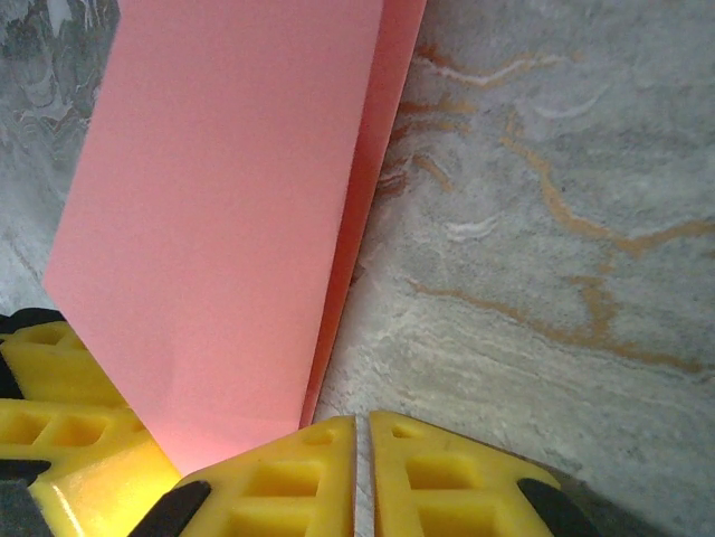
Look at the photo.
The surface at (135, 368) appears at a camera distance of 4.1 in.
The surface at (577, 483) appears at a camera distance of 2.6 in.
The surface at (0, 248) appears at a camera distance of 13.3 in.
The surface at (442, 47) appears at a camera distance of 2.5 in.
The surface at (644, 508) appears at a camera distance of 2.4 in.
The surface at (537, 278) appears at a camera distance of 2.5 in.
